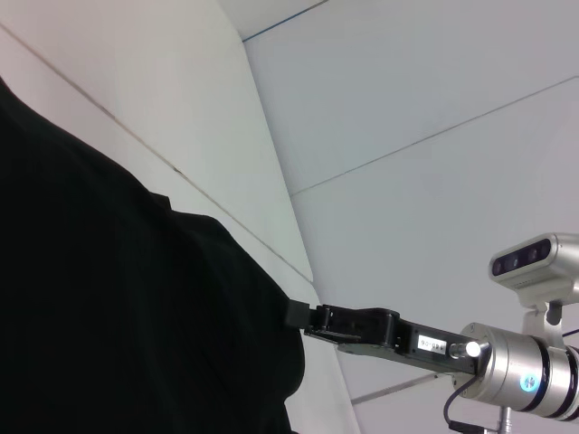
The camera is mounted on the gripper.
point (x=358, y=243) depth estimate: 0.974 m
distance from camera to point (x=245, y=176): 0.782 m
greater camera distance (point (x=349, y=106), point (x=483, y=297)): point (x=349, y=106)
